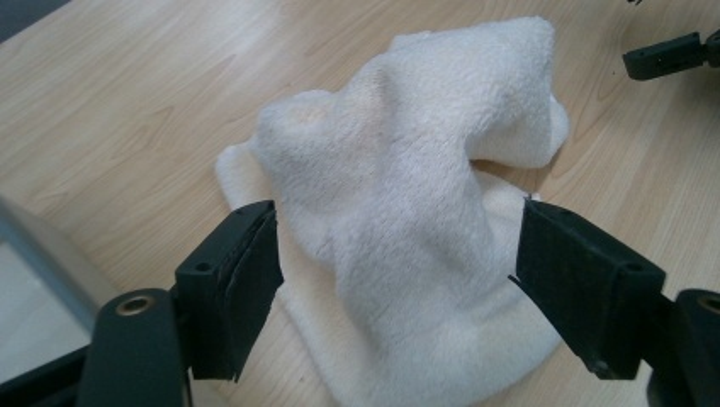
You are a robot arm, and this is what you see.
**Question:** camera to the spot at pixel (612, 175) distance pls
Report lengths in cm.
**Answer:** Around 25.7 cm.

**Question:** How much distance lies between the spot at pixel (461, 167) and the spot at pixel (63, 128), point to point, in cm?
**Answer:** About 30.9 cm.

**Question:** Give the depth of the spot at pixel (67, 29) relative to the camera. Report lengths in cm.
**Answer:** 33.8 cm from the camera.

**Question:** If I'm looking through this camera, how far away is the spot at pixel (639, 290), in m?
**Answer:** 0.065 m or so.

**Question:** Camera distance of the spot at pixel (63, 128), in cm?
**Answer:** Estimated at 28.8 cm.

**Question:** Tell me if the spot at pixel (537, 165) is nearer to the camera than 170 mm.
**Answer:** No.

